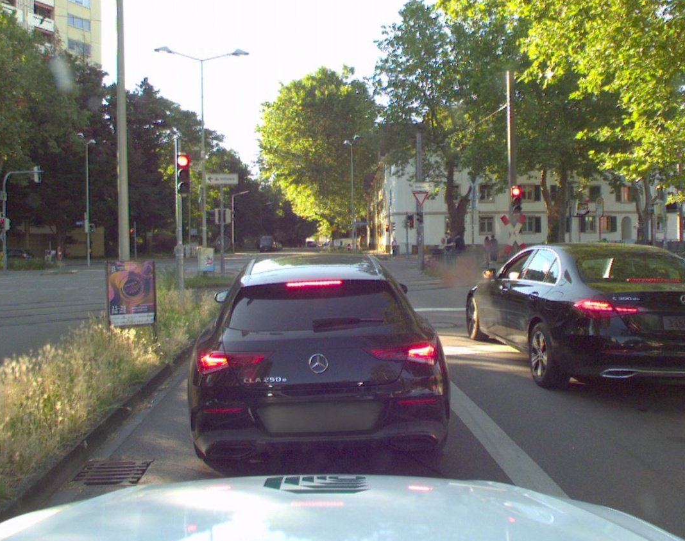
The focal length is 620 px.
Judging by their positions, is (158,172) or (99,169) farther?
(158,172)

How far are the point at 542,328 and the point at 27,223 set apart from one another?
67290 mm

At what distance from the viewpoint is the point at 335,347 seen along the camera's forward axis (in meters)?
3.73

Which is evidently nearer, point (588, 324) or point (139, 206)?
point (588, 324)

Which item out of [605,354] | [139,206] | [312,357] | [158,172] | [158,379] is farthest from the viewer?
[158,172]

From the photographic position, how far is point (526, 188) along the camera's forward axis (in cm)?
5934

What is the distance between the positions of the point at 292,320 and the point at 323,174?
6939 centimetres

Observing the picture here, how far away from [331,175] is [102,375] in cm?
5723

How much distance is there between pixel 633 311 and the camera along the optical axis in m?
5.58

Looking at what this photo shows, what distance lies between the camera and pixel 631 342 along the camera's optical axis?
18.0ft

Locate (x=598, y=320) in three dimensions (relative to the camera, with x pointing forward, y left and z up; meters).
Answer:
(5.58, -2.20, -0.42)

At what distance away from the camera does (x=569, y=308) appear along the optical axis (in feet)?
19.3

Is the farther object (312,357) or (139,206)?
(139,206)

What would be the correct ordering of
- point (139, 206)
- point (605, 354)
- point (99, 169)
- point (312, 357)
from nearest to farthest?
point (312, 357) < point (605, 354) < point (99, 169) < point (139, 206)

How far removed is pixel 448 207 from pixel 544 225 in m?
16.8

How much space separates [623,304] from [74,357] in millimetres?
5476

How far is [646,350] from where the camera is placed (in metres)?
5.49

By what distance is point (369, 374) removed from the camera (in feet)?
12.1

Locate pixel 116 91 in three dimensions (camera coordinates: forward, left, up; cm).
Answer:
(816, 309, 239)

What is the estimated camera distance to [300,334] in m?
3.77

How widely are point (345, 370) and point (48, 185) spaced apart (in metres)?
55.1

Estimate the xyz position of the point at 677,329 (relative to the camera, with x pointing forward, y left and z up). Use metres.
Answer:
(5.54, -2.84, -0.49)

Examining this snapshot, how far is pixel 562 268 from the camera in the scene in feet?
20.8
